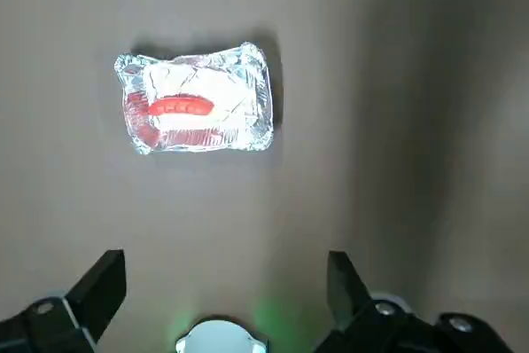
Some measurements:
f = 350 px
To be level with the creased silvery foil pan at 229,80, the gripper must still advance 15.1 inches.
